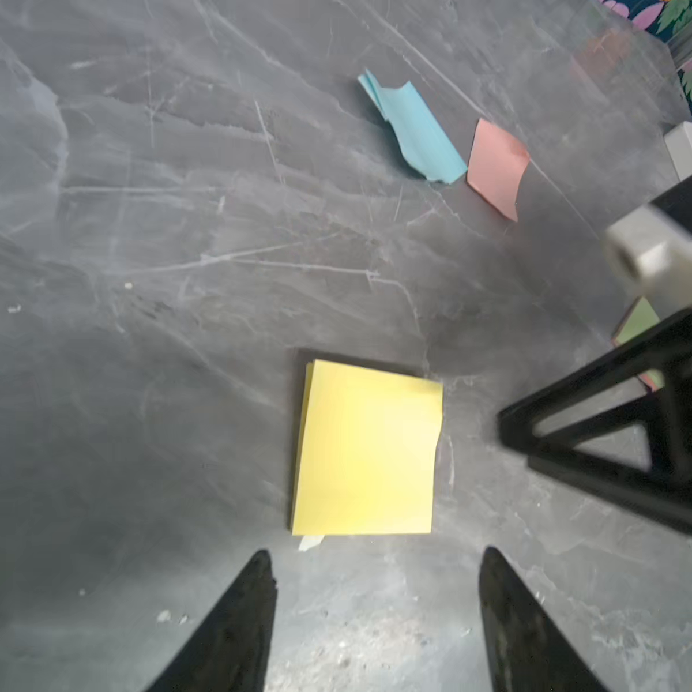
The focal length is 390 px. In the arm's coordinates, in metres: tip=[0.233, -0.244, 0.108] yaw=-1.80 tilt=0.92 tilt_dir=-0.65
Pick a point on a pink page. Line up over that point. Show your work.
Pink page: at (499, 165)
Going straight down, the gripper lands at: (283, 534)
Error right in the picture ≈ 0.154 m
Error up in the picture ≈ 0.257 m
Picture right, in the arm's axes = (cos(yaw), sin(yaw)) = (cos(-1.80), sin(-1.80)) = (-0.227, -0.974)
Picture up, in the arm's axes = (-sin(yaw), cos(yaw)) = (0.974, -0.227)
Move = error right × picture right + error up × picture up = 0.154 × (-0.227, -0.974) + 0.257 × (0.974, -0.227) = (0.215, -0.208) m
Goal = tip + move = (0.233, -0.244) + (0.215, -0.208) = (0.448, -0.452) m
Distance to move = √(0.215² + (-0.208)²) = 0.299 m
Lined up before the move (within 0.02 m)? 0.299 ≥ 0.02, so no
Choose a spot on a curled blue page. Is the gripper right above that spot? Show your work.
Curled blue page: at (414, 134)
Going straight down, the gripper lands at: (283, 534)
Error right in the picture ≈ 0.071 m
Error up in the picture ≈ 0.246 m
Picture right, in the arm's axes = (cos(yaw), sin(yaw)) = (cos(-1.80), sin(-1.80)) = (-0.227, -0.974)
Picture up, in the arm's axes = (-sin(yaw), cos(yaw)) = (0.974, -0.227)
Move = error right × picture right + error up × picture up = 0.071 × (-0.227, -0.974) + 0.246 × (0.974, -0.227) = (0.223, -0.125) m
Goal = tip + move = (0.233, -0.244) + (0.223, -0.125) = (0.456, -0.369) m
Distance to move = √(0.223² + (-0.125)²) = 0.256 m
Lined up (within 0.02 m)? 0.256 ≥ 0.02, so no
